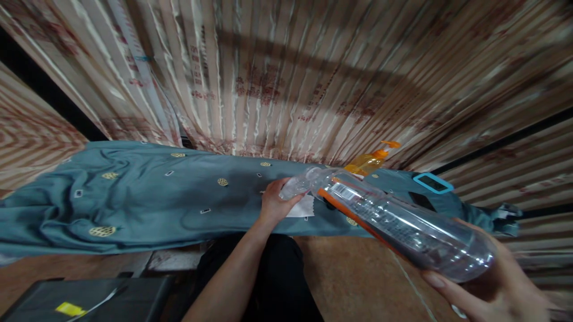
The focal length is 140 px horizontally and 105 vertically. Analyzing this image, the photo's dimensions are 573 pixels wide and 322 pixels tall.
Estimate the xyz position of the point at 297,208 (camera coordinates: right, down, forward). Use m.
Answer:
(0.049, 0.182, 0.452)

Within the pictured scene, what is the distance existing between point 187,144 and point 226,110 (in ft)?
1.620

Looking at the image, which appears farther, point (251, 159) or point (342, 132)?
point (342, 132)

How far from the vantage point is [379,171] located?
764mm

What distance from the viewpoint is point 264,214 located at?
289 millimetres

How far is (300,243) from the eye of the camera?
0.758 metres

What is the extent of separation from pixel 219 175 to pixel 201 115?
0.561 meters

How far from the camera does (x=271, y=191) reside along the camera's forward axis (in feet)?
1.011

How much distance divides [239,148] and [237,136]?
10.9 cm

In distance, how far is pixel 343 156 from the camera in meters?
1.104

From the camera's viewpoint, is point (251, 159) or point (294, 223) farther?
point (251, 159)

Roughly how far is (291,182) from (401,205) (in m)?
0.222

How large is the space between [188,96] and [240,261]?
0.908 meters

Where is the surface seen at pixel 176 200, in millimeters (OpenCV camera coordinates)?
(-279, 125, 378)

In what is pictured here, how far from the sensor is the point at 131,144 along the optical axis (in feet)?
1.509

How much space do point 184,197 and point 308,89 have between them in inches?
32.67

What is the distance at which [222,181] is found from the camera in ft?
1.507

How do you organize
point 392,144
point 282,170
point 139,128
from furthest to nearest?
1. point 139,128
2. point 282,170
3. point 392,144

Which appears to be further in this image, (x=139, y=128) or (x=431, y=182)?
(x=139, y=128)

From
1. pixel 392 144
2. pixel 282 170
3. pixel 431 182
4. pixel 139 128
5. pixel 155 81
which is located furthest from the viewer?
pixel 139 128

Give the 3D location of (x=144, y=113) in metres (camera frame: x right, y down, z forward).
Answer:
(-0.739, -0.365, 0.775)

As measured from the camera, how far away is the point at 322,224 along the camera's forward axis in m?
0.430

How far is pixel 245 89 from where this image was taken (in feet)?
2.339
